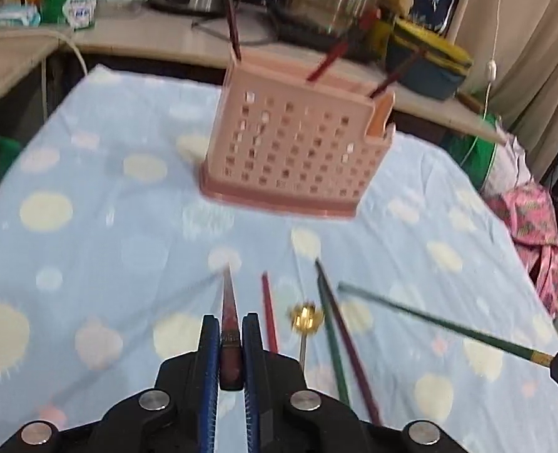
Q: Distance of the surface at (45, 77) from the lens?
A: 63.1 centimeters
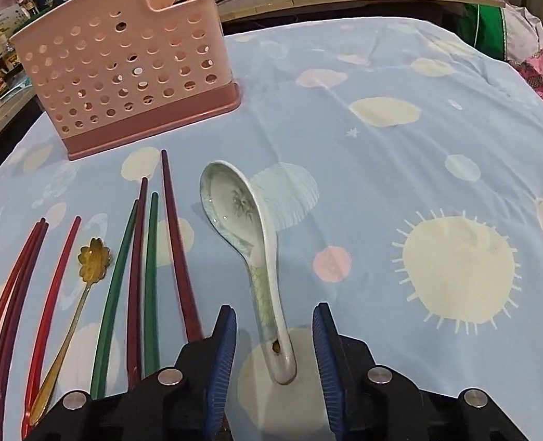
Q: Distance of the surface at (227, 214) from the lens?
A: 17.9 centimeters
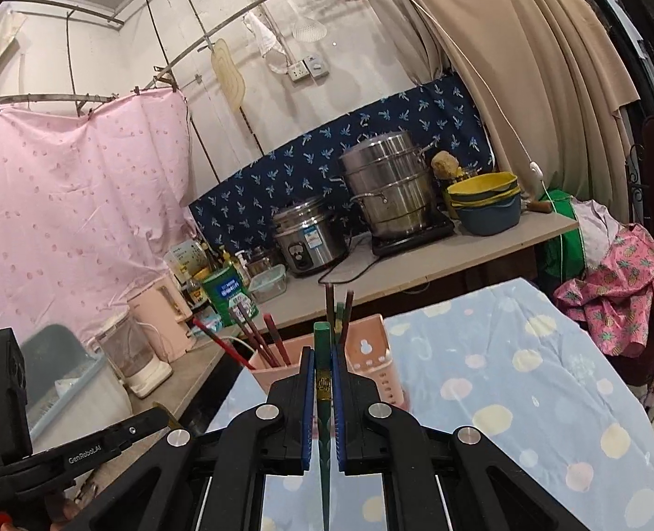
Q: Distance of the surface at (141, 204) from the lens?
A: 106.2 centimeters
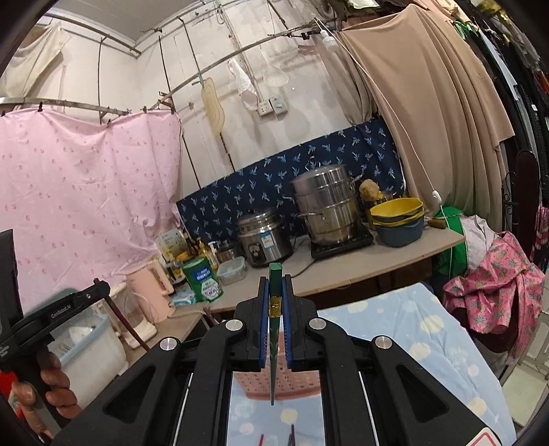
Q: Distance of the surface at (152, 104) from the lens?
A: 114.0 centimeters
